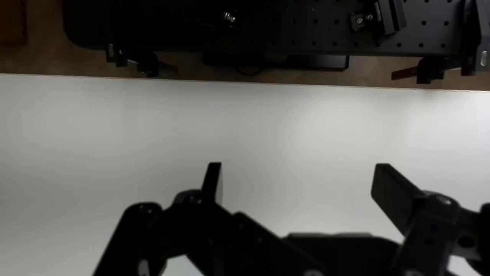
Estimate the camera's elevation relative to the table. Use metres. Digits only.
0.508

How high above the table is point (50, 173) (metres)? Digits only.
0.000

